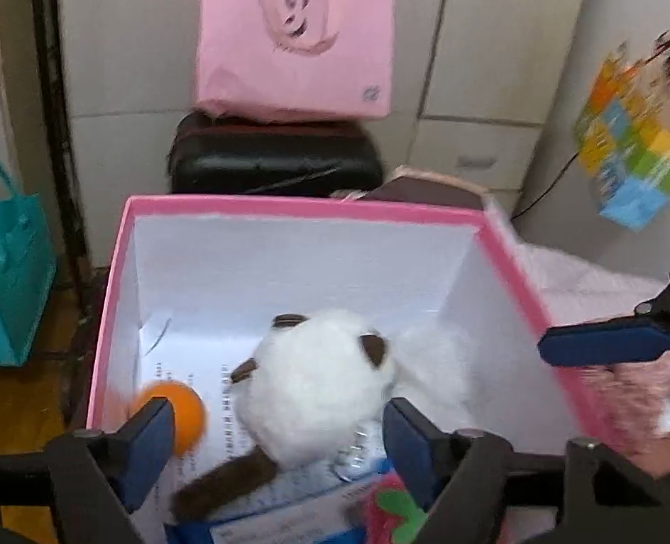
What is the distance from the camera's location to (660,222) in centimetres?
83.8

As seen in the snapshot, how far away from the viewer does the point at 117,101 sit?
0.88 m

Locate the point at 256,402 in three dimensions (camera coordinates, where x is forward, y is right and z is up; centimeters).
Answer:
(25.4, -3.8, -6.4)

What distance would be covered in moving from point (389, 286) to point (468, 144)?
0.93 meters

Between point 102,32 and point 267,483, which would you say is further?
point 102,32

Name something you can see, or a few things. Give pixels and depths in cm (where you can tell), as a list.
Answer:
- blurred orange ball (186, 411)
- pink box (297, 205): 27.9 cm
- black case (274, 159): 81.7 cm
- pink tote bag (292, 37): 78.1 cm

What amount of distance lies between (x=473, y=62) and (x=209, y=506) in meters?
1.02

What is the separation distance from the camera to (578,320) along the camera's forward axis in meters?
0.42

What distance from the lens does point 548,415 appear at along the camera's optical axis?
23.7 cm

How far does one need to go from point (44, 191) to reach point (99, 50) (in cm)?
46.4

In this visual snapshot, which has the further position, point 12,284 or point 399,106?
point 399,106

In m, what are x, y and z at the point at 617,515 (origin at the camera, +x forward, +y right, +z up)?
(0.067, 0.045, -0.036)

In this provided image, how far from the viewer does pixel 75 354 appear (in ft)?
2.95

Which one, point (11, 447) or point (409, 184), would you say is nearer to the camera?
point (409, 184)

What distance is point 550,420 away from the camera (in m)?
0.24

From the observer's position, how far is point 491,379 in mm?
288

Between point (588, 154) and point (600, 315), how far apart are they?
59.3cm

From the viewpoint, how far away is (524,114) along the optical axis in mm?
1142
